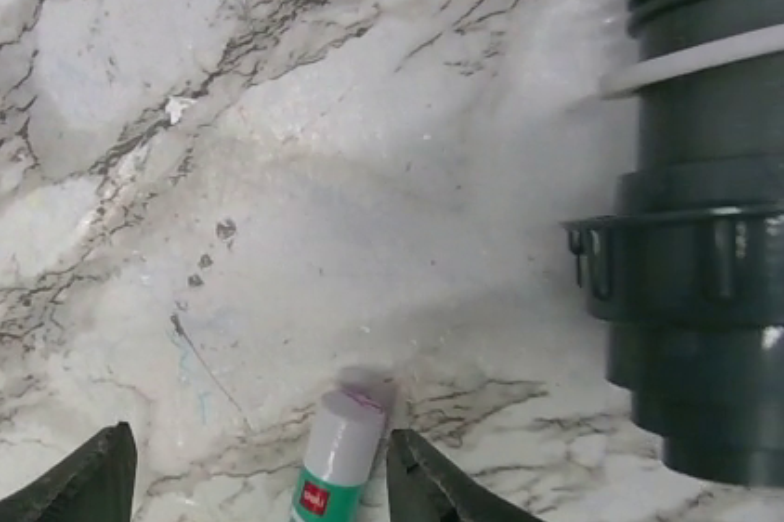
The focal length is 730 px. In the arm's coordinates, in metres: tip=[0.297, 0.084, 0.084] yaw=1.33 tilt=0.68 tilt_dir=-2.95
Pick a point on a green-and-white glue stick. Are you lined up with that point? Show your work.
Green-and-white glue stick: at (350, 422)
Where the gripper would land, going straight down: (350, 355)
Error right in the image ≈ 0.005 m
Error up in the image ≈ -0.015 m
Image right, in the arm's axes = (cos(yaw), sin(yaw)) = (cos(1.33), sin(1.33)) = (0.238, 0.971)
Image up, in the arm's axes = (-sin(yaw), cos(yaw)) = (-0.971, 0.238)
Move = error right * image right + error up * image up = 0.005 * (0.238, 0.971) + (-0.015) * (-0.971, 0.238) = (0.016, 0.001) m
Target = tip + move = (0.297, 0.084) + (0.016, 0.001) = (0.313, 0.085) m
Length of the move = sqrt(0.016^2 + 0.001^2) = 0.016 m
Lined up (within 0.02 m)? 0.016 < 0.02, so yes
